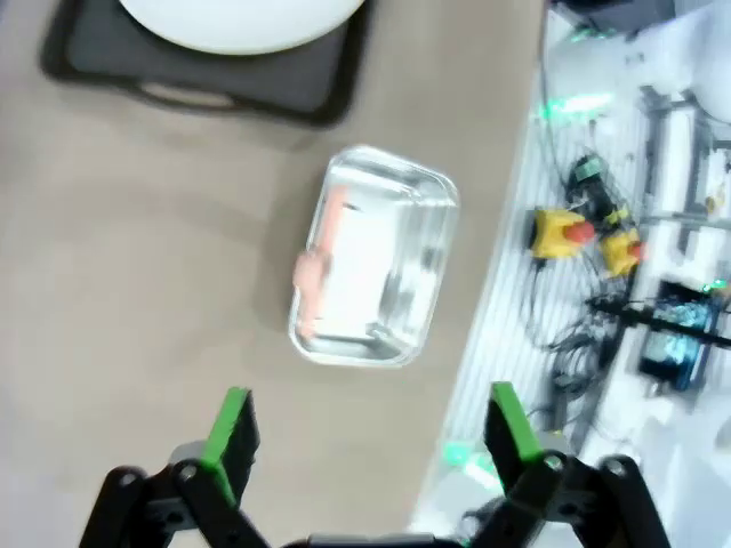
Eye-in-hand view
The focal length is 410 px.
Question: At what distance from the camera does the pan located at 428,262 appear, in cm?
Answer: 39.3 centimetres.

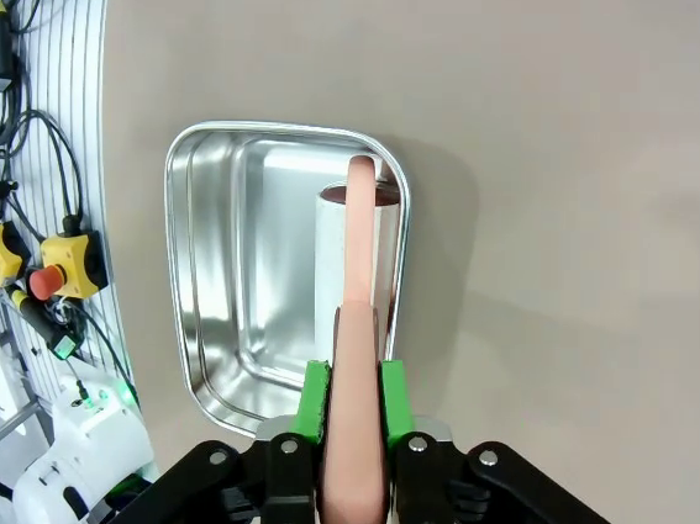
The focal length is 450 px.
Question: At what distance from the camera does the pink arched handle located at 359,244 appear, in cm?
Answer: 16.5 centimetres.

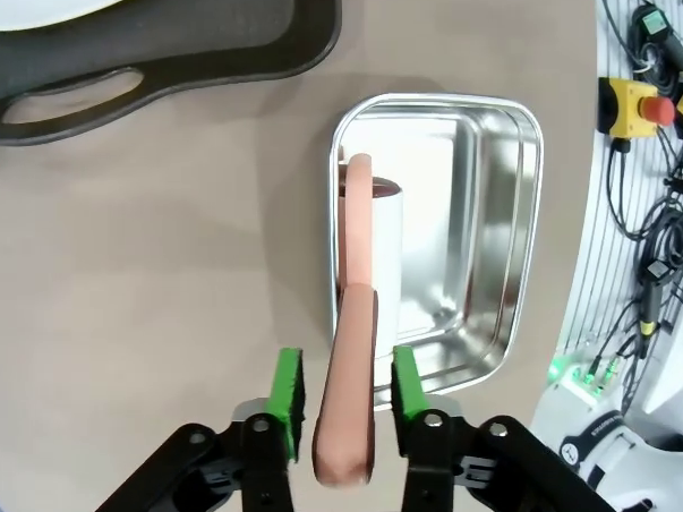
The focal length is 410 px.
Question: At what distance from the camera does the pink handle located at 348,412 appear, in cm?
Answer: 11.6 centimetres.

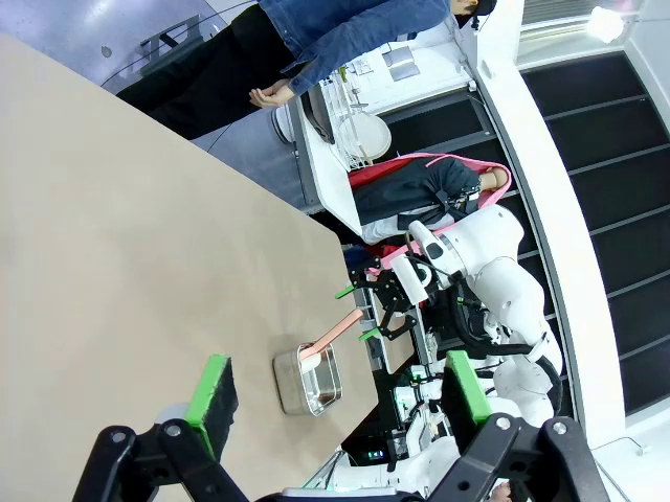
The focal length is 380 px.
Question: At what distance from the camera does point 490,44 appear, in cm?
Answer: 397.7 centimetres.

